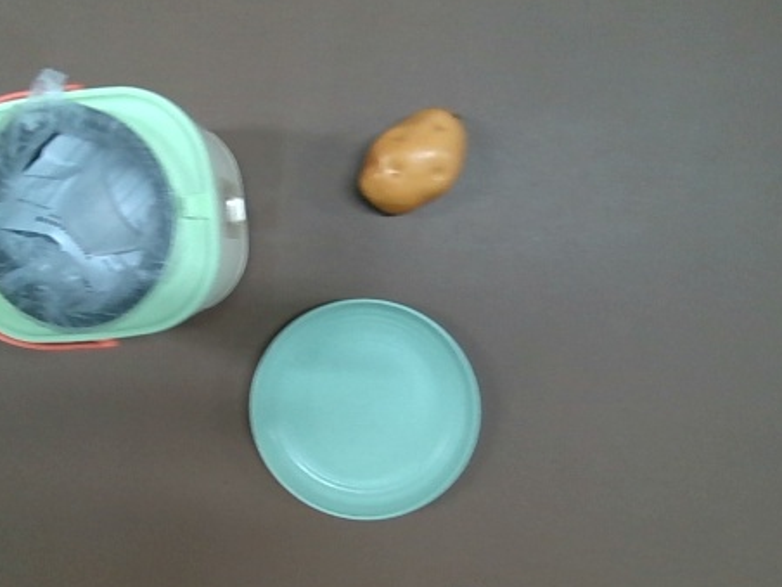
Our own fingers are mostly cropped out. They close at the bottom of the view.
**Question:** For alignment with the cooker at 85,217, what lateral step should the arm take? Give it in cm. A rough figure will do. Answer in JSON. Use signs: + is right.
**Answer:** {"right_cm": -13}

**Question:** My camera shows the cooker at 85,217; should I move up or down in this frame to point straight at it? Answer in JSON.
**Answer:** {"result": "up"}

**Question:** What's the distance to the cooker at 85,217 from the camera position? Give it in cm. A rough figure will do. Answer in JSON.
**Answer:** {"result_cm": 42}

